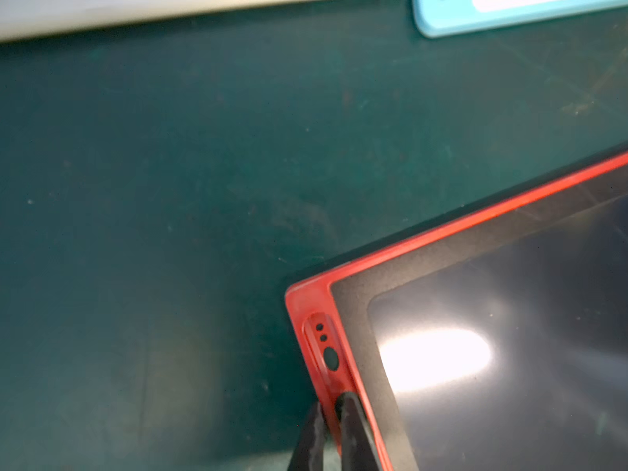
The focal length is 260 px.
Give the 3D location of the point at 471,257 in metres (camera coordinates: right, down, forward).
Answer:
(0.054, 0.007, 0.085)

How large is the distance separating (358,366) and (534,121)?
96 millimetres

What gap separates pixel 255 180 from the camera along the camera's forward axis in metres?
0.083

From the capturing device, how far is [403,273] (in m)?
0.085

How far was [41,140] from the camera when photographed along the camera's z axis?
0.081 metres

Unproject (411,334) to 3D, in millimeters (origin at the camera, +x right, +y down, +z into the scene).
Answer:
(34, 33, 88)

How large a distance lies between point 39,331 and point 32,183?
0.042 meters

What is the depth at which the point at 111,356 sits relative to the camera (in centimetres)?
8.8

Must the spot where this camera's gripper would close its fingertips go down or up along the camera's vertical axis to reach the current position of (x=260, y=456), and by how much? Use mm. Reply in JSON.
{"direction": "down", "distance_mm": 19}

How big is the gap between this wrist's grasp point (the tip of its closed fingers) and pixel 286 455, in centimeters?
2.5

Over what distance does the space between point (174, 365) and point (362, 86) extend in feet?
0.335

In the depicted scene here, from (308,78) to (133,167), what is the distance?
5.7 cm

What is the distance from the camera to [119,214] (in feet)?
0.274

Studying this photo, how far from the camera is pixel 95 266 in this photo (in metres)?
0.085

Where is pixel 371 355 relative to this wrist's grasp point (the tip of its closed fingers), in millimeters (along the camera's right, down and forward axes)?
(13, -17, -4)

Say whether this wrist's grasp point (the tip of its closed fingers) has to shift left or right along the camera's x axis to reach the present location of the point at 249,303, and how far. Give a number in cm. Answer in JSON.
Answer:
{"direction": "left", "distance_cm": 2.8}

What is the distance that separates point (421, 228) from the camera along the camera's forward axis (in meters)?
0.085

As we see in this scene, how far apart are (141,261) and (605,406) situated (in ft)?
0.580

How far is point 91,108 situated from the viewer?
0.080m

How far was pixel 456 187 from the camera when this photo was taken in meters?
0.084

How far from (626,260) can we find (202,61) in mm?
154

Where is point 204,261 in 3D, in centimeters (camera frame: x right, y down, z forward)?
(-3.4, 0.8, 8.5)
